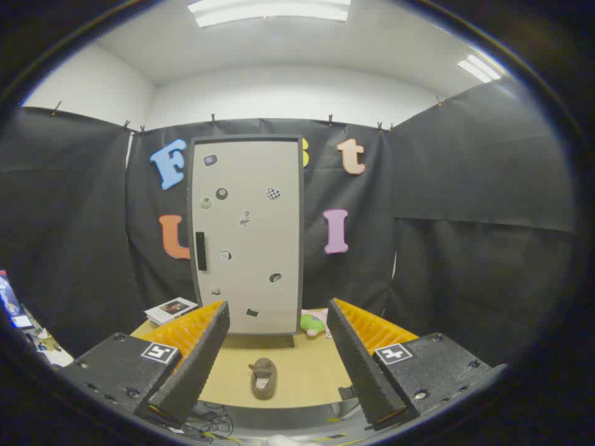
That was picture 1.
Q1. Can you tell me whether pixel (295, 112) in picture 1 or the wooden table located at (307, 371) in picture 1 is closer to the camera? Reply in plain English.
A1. Measured from the camera, the closer of pixel (295, 112) in picture 1 and the wooden table located at (307, 371) in picture 1 is the wooden table located at (307, 371) in picture 1.

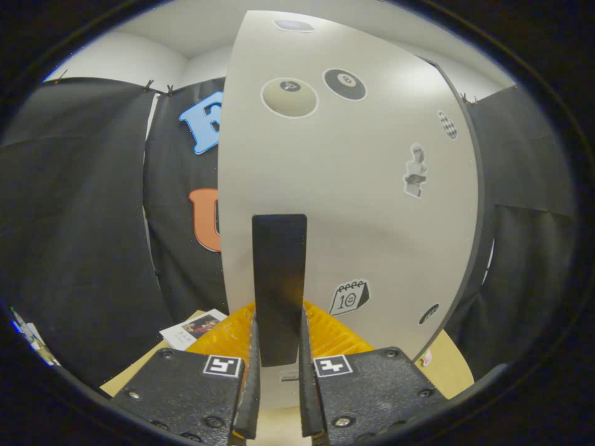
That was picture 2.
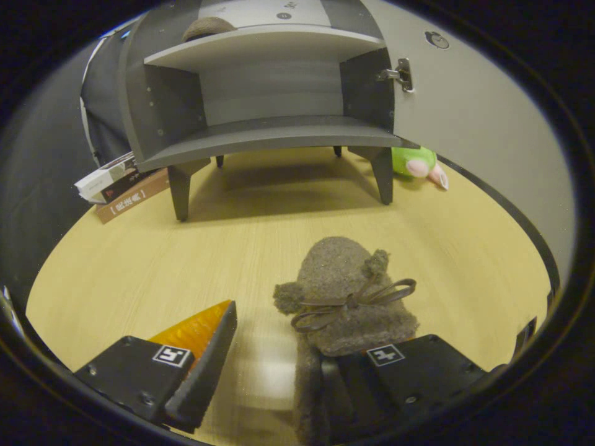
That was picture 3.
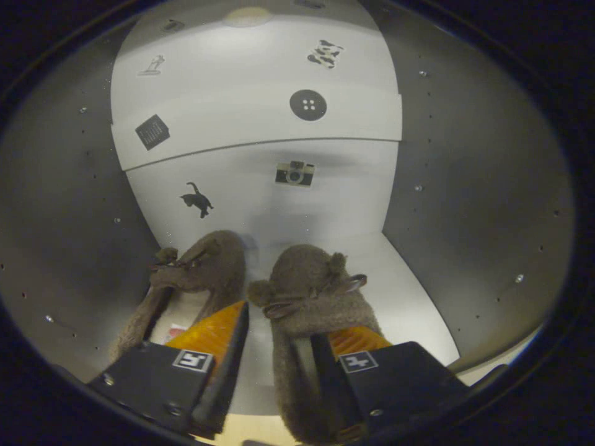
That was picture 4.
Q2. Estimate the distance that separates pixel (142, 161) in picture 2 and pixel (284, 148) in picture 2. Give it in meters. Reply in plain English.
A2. Going straight from pixel (142, 161) in picture 2 to pixel (284, 148) in picture 2 covers 1.031 m.

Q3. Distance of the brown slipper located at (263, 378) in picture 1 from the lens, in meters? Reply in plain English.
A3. From where the picture was taken, the brown slipper located at (263, 378) in picture 1 is about 0.469 m away.

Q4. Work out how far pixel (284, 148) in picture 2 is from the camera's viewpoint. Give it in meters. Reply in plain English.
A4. The image puts pixel (284, 148) in picture 2 at a depth of 0.129 m.

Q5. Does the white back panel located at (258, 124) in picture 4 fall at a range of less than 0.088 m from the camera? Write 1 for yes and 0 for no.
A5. 0

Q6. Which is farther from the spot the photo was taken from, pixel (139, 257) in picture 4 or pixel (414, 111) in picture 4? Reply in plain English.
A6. Comparing pixel (139, 257) in picture 4 with pixel (414, 111) in picture 4, the object at greater depth is pixel (139, 257) in picture 4.

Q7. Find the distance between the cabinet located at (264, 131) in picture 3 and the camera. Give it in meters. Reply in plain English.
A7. From where the picture was taken, the cabinet located at (264, 131) in picture 3 is about 0.256 m away.

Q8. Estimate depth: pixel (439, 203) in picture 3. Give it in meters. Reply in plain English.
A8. The estimated depth of pixel (439, 203) in picture 3 from the camera is 0.325 m.

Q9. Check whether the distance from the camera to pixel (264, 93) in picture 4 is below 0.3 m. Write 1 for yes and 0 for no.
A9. 1

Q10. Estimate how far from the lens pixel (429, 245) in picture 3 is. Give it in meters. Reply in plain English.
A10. The camera sees pixel (429, 245) in picture 3 at a depth of 0.235 m.

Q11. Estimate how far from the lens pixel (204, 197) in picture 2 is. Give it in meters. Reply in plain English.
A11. In camera coordinates, pixel (204, 197) in picture 2 has a depth of 0.771 m.

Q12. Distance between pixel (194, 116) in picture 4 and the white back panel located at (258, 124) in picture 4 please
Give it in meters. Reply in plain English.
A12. The white back panel located at (258, 124) in picture 4 lies at a distance from pixel (194, 116) in picture 4 of about 0.068 m.

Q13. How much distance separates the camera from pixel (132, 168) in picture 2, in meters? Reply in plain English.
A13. From the lens, pixel (132, 168) in picture 2 is about 0.711 m away.

